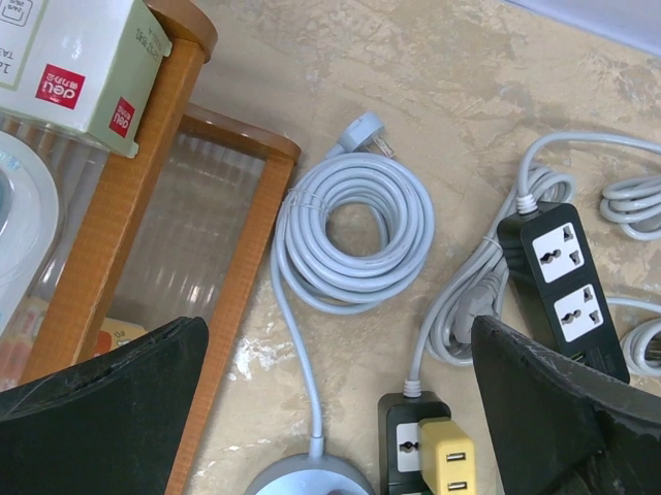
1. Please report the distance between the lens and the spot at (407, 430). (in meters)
Around 0.312m.
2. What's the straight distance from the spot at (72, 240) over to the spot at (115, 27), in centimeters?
Close to 8.5cm.
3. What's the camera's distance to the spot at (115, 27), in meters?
It's roughly 0.161m from the lens.
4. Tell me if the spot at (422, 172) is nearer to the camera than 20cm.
nope
